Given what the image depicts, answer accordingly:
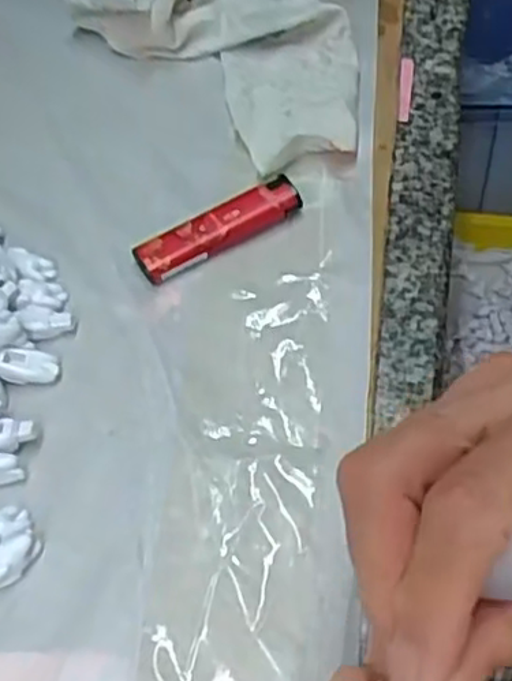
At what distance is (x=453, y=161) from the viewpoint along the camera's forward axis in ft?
1.281

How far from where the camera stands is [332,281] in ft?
1.127

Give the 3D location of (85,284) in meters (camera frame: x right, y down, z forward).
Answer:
(-0.070, -0.022, 0.356)

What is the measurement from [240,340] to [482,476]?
0.183 metres

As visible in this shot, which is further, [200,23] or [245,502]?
[200,23]

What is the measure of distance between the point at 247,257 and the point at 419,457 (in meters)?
0.192

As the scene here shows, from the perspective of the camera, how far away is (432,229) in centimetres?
36.8

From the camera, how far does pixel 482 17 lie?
1.423 meters

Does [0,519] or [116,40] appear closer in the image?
[0,519]

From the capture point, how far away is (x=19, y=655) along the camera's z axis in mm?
268

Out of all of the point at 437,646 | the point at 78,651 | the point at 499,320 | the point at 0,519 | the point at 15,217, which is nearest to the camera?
the point at 437,646

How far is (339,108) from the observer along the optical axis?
39.3 centimetres

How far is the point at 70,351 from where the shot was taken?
340mm

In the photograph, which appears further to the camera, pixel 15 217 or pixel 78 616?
pixel 15 217

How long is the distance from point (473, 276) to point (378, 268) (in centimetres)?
97.1

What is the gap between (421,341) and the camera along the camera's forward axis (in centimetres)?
33.3

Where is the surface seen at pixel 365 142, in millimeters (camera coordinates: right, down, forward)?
(53, -92, 383)

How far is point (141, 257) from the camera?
0.353 metres

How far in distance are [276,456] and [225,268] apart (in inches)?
3.67

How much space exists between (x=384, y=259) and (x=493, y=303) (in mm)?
932

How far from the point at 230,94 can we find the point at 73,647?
10.62 inches

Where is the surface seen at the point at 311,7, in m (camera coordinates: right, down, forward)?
(0.031, -0.165, 0.417)

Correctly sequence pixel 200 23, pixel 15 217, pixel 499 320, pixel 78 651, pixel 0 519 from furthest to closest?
pixel 499 320 > pixel 200 23 > pixel 15 217 > pixel 0 519 > pixel 78 651
